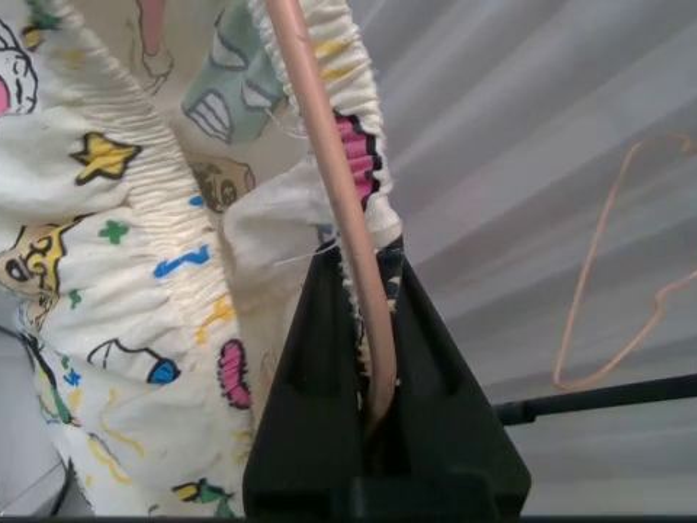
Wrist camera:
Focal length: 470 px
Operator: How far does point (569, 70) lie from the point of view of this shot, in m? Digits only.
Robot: 1.04
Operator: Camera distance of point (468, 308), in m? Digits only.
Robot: 1.42
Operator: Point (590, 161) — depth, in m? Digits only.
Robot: 1.06
